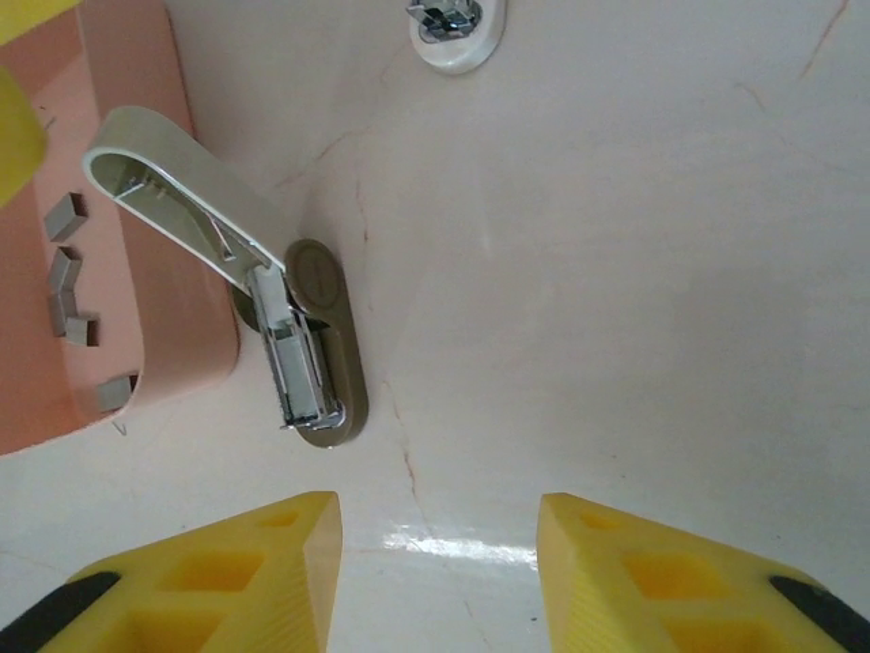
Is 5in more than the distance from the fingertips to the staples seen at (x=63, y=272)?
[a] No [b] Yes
[a] No
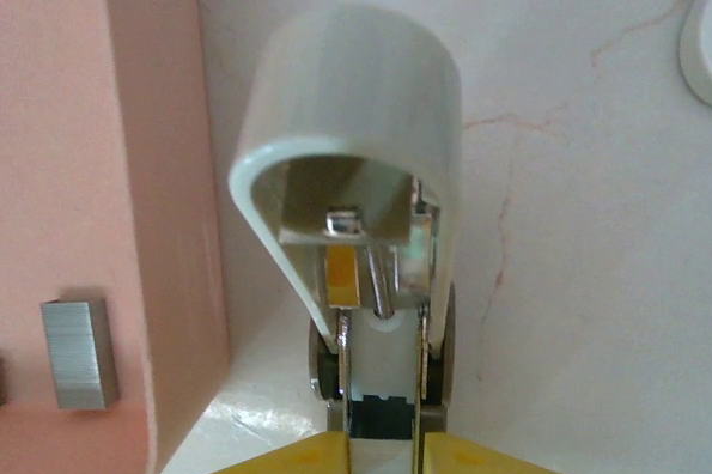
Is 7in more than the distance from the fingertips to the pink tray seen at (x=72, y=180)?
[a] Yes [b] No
[a] Yes
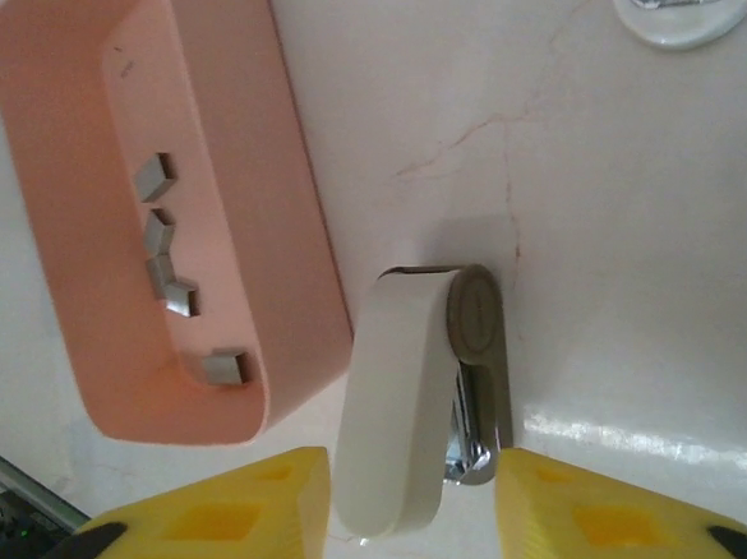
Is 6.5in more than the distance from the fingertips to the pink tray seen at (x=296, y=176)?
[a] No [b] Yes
[b] Yes
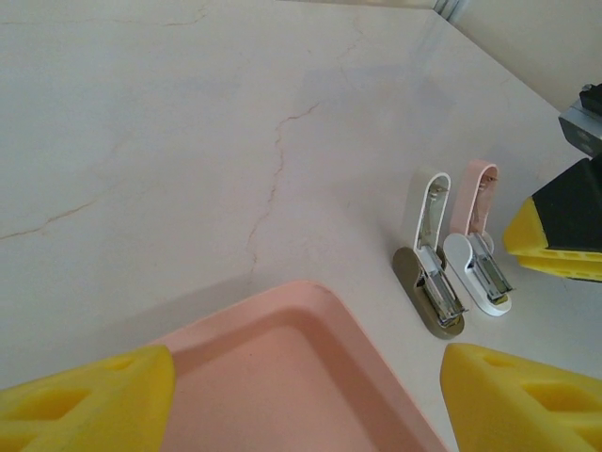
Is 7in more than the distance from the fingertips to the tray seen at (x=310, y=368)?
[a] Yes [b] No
[a] Yes
